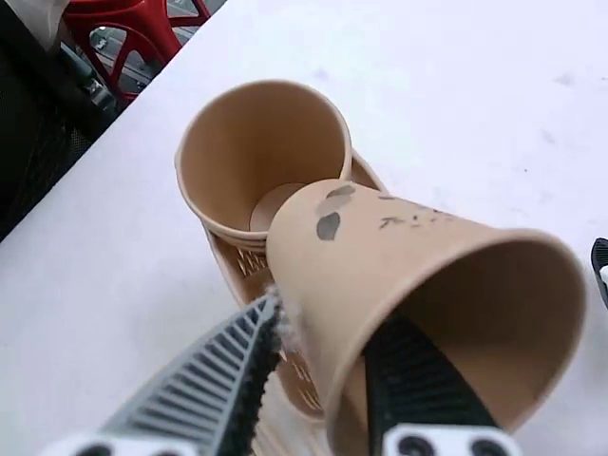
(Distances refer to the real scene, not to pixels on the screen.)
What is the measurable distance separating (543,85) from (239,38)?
0.254m

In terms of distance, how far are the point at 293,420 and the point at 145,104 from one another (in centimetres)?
28.6

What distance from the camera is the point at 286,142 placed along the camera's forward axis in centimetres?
24.0

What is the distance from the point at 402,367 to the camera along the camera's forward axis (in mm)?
101

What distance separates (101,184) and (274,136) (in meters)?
0.203

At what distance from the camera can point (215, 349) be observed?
106mm

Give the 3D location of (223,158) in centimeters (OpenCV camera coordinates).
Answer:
(-3.9, -3.5, 22.9)

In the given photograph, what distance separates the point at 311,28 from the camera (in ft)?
1.234

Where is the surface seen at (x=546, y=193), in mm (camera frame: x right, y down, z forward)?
(178, -21, 307)

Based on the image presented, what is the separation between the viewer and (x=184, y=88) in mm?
380

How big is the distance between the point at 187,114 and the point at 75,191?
116 millimetres

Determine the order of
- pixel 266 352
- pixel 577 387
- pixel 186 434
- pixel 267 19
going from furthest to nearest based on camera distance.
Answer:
pixel 267 19
pixel 577 387
pixel 266 352
pixel 186 434

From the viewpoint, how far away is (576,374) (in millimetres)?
269

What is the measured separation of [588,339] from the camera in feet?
0.901

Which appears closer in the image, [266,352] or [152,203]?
[266,352]

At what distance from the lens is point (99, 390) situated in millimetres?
319

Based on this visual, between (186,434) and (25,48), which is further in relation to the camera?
(25,48)
